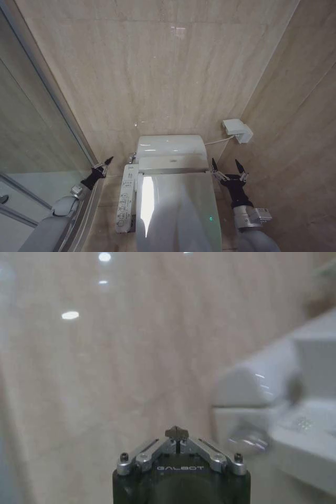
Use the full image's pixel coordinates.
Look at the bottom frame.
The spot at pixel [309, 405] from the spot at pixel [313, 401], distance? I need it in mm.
The distance is about 7 mm.
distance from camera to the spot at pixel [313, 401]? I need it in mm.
Maybe 257 mm.
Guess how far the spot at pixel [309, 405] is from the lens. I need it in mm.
Roughly 259 mm.
